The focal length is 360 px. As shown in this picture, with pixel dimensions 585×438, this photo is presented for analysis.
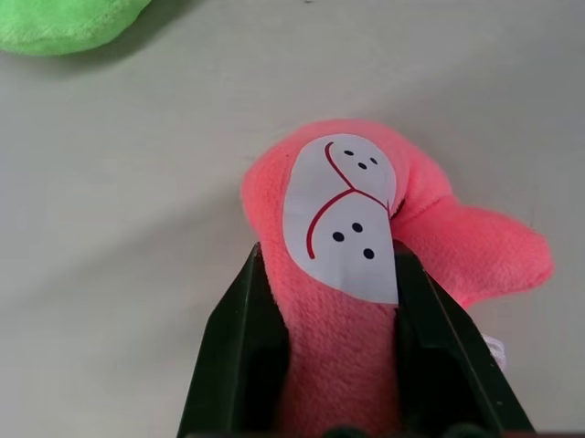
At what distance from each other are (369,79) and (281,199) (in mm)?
76

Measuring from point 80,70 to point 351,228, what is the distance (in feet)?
0.425

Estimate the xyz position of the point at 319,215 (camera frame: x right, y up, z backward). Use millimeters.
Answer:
(6, 1, -72)

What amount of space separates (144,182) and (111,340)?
56 mm

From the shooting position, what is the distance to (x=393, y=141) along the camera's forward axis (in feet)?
0.344

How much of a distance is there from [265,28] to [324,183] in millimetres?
89

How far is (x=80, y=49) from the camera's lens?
0.126 meters

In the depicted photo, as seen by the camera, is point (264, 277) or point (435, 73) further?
point (435, 73)

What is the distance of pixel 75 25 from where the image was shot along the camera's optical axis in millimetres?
114

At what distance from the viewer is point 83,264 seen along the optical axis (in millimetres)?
128

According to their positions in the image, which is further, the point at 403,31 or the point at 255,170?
the point at 403,31

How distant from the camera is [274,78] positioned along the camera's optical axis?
132 mm

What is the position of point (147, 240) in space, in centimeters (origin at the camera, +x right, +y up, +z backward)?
(-5.0, -0.7, -12.6)

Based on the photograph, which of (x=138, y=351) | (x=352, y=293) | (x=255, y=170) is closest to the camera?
(x=352, y=293)

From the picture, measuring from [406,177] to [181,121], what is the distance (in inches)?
3.27

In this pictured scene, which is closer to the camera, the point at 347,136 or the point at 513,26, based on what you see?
the point at 347,136

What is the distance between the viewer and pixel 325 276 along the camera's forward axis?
6.5 centimetres

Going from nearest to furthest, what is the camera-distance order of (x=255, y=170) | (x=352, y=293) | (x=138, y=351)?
(x=352, y=293), (x=255, y=170), (x=138, y=351)

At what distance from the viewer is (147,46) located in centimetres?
13.8

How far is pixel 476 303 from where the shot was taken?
0.353 feet

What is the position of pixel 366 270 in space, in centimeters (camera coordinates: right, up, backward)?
(1.4, -0.9, -6.7)

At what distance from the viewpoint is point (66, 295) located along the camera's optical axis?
0.127m

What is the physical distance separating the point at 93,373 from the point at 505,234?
5.21 inches
